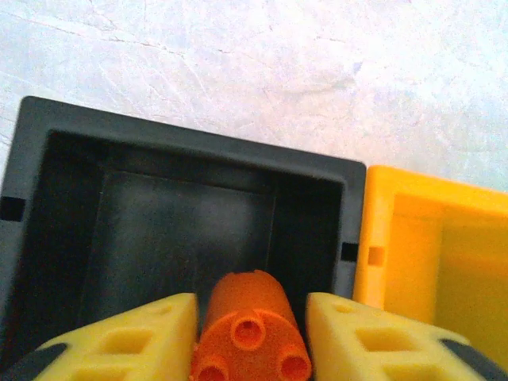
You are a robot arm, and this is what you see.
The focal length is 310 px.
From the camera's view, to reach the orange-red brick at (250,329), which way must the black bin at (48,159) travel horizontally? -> Right.
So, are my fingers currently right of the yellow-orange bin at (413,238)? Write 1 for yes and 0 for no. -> 0
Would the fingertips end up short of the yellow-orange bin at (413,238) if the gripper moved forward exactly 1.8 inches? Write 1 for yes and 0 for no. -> 1
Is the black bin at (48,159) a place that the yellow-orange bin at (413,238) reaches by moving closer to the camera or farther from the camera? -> Closer.
